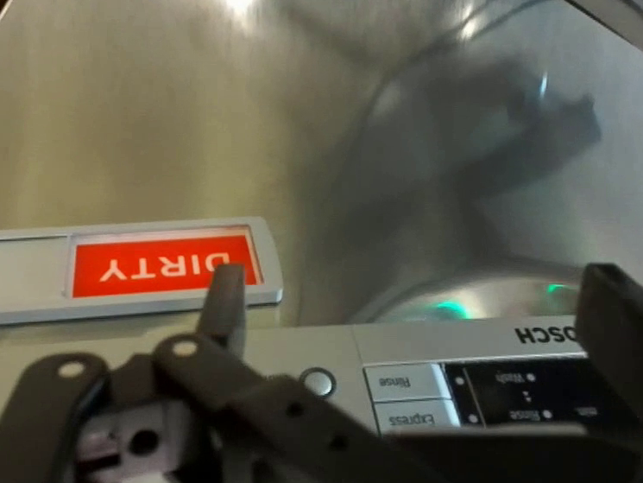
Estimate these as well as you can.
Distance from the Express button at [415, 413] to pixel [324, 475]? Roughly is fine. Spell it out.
One hundred forty-nine millimetres.
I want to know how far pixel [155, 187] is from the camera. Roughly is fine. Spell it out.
Three hundred twenty-three millimetres.
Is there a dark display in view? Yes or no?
Yes.
